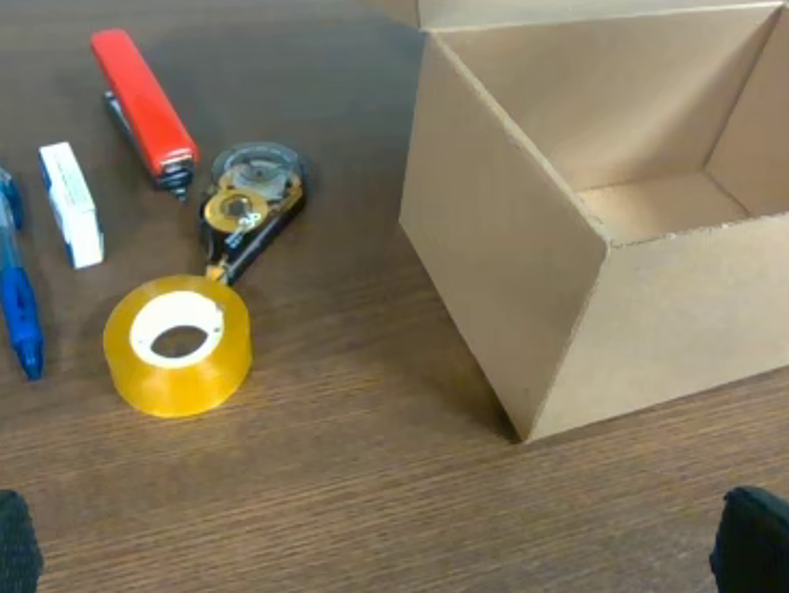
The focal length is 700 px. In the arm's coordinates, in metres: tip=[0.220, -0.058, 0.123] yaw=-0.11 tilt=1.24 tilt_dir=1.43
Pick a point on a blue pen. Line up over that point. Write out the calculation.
Blue pen: at (3, 208)
Spot straight below the gripper: below the picture
Offset right in the picture: about -0.161 m
Offset up in the picture: about 0.200 m
Picture right, in the arm's axes = (cos(yaw), sin(yaw)) = (cos(-0.11), sin(-0.11)) = (0.994, -0.110)
Picture up, in the arm's axes = (-sin(yaw), cos(yaw)) = (0.110, 0.994)
Move = offset right * picture right + offset up * picture up = -0.161 * (0.994, -0.110) + 0.200 * (0.110, 0.994) = (-0.138, 0.217) m
Goal = tip + move = (0.220, -0.058) + (-0.138, 0.217) = (0.082, 0.159) m
Length of the move = sqrt((-0.138)^2 + 0.217^2) = 0.257 m
Lined up already (within 0.02 m)? 0.257 >= 0.02, so no
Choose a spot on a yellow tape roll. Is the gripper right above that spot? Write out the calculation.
Yellow tape roll: at (175, 384)
Spot straight below the gripper: below the picture
Offset right in the picture: about -0.063 m
Offset up in the picture: about 0.106 m
Picture right, in the arm's axes = (cos(yaw), sin(yaw)) = (cos(-0.11), sin(-0.11)) = (0.994, -0.110)
Picture up, in the arm's axes = (-sin(yaw), cos(yaw)) = (0.110, 0.994)
Move = offset right * picture right + offset up * picture up = -0.063 * (0.994, -0.110) + 0.106 * (0.110, 0.994) = (-0.051, 0.112) m
Goal = tip + move = (0.220, -0.058) + (-0.051, 0.112) = (0.169, 0.054) m
Length of the move = sqrt((-0.051)^2 + 0.112^2) = 0.123 m
Lined up (within 0.02 m)? 0.123 >= 0.02, so no
